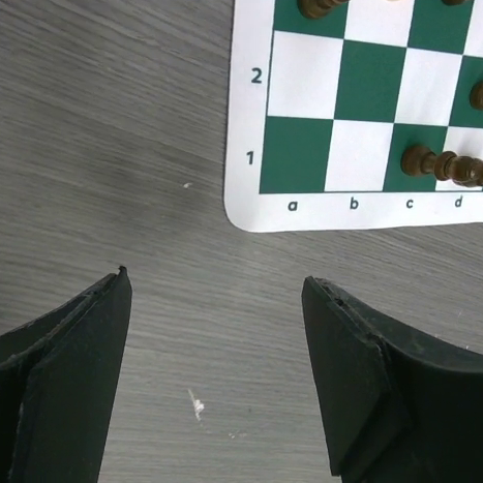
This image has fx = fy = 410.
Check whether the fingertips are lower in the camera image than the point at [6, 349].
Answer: No.
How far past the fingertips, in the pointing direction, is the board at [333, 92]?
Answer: 3.9 in.
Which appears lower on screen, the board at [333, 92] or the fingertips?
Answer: The fingertips.
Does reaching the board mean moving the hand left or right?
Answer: Right.
